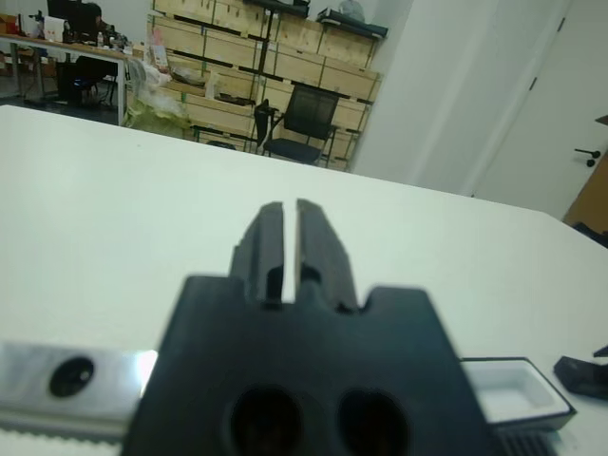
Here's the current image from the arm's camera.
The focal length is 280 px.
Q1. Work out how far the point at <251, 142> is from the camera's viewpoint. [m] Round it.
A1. 2.57 m.

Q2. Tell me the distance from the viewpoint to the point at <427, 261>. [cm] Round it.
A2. 37 cm.

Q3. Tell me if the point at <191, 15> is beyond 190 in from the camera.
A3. No.

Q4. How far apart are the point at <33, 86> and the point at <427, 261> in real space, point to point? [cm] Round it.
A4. 417 cm.

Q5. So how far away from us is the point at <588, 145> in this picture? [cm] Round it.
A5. 195 cm.

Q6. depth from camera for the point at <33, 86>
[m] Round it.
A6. 2.92 m.

